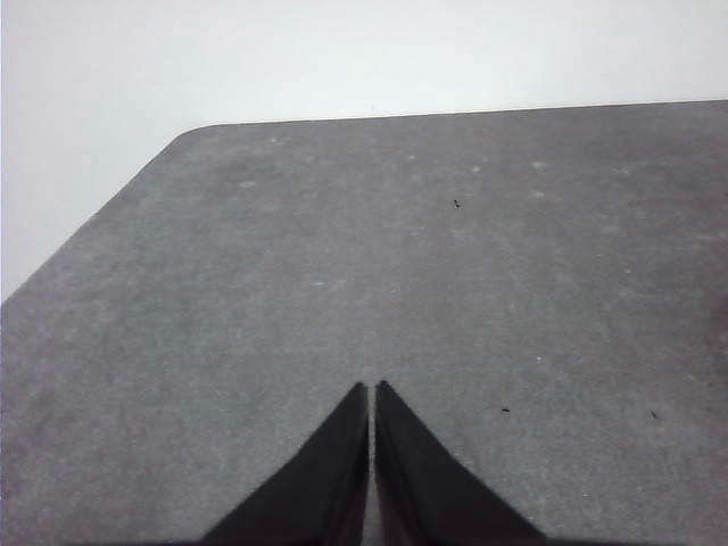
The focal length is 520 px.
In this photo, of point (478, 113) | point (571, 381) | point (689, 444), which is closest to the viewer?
point (689, 444)

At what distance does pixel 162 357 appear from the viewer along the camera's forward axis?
31.4cm

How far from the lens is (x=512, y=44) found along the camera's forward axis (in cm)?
64.5

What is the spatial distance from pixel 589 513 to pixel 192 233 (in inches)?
14.24

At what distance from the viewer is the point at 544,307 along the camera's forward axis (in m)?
0.34

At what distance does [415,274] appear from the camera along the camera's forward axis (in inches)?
14.86

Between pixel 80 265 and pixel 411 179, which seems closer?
pixel 80 265

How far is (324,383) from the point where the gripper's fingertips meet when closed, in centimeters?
17.2

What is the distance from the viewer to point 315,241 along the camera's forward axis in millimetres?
425

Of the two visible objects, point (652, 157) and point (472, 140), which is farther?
point (472, 140)

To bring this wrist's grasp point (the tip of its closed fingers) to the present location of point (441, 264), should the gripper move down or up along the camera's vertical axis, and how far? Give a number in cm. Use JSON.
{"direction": "up", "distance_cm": 3.7}

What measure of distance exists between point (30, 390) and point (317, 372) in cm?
16.5

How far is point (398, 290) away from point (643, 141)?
0.38 meters

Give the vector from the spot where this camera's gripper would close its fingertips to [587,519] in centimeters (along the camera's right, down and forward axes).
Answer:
(8.9, 7.3, 9.4)

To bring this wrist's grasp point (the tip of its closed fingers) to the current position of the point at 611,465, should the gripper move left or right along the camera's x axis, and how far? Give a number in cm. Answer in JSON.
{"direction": "right", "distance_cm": 10.8}

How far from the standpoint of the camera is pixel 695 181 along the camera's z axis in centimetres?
48.1

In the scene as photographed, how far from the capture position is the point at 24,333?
1.120 feet

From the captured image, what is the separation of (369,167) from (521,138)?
18.9cm

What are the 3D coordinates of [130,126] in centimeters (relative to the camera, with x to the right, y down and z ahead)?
(-32.4, -19.7, 69.5)

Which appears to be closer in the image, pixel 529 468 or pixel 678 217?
pixel 529 468

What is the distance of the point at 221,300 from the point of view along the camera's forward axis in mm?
361

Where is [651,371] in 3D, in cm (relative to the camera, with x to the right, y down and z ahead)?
(15.3, 5.4, 28.6)

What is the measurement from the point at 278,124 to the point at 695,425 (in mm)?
597

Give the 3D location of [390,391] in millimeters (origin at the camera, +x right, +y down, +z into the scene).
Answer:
(4, 26, 113)

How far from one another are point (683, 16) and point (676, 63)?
5.5 centimetres

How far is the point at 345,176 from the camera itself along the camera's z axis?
0.54 metres

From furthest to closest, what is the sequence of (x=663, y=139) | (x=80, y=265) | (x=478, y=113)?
(x=478, y=113)
(x=663, y=139)
(x=80, y=265)
